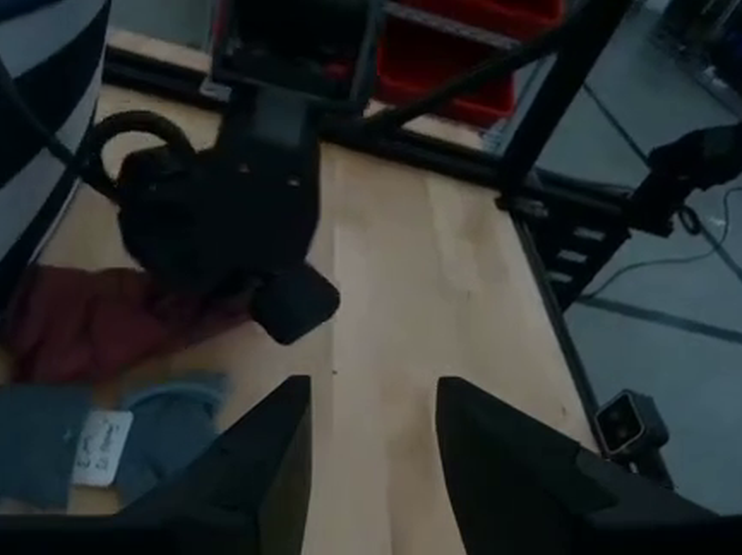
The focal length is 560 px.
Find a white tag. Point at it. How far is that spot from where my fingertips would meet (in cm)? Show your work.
Where the fingertips would meet: pixel (377, 404), depth ≈ 11.0 cm
White tag: pixel (103, 439), depth ≈ 35.1 cm
Ahead = object depth - fingertip depth = 35.1 - 11.0 = 24.1 cm
Right of the fingertips ≈ -15.2 cm
Down from the fingertips ≈ 6.5 cm
Distance = sqrt(ahead^2 + right^2 + down^2) = sqrt(24.1^2 + (-15.2)^2 + 6.5^2) = 29.2 cm
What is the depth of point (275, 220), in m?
0.271
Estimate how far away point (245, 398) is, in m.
0.420
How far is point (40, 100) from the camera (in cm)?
28.7
